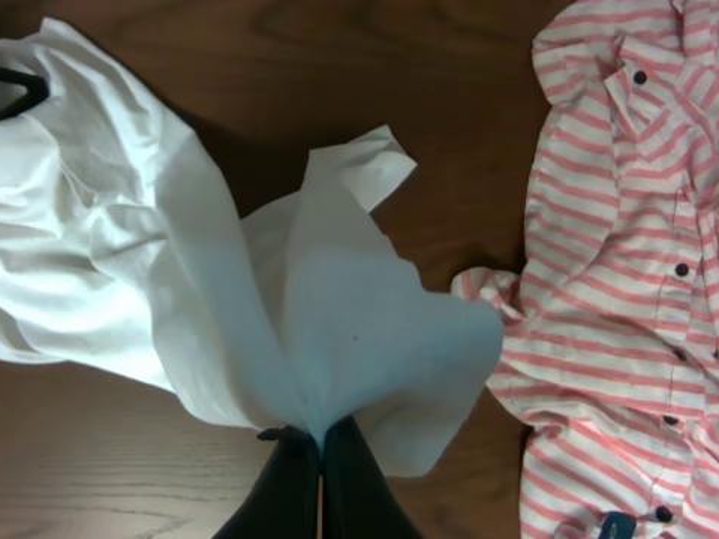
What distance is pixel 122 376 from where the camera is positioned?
0.398 metres

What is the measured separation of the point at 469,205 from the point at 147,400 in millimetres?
334

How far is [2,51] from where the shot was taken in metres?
0.386

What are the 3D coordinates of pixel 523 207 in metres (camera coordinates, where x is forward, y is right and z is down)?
(0.467, 0.152, -0.058)

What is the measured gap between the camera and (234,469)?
406mm

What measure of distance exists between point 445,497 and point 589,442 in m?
0.135

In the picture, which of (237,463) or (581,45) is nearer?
(237,463)

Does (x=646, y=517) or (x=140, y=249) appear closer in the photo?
(x=140, y=249)

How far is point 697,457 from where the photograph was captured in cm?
46.0

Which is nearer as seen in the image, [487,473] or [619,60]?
[487,473]

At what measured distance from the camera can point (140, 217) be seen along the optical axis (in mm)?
374

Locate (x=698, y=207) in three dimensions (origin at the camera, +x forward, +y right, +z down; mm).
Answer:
(461, 306, -56)

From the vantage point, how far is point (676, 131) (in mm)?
466

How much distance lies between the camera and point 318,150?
434 millimetres

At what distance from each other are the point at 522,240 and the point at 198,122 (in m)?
0.316

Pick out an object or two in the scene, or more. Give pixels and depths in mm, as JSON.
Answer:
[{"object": "white cloth", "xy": [102, 253], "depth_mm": 366}]

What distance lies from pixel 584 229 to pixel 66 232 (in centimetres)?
44.1

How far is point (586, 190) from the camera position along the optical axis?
45.7 cm
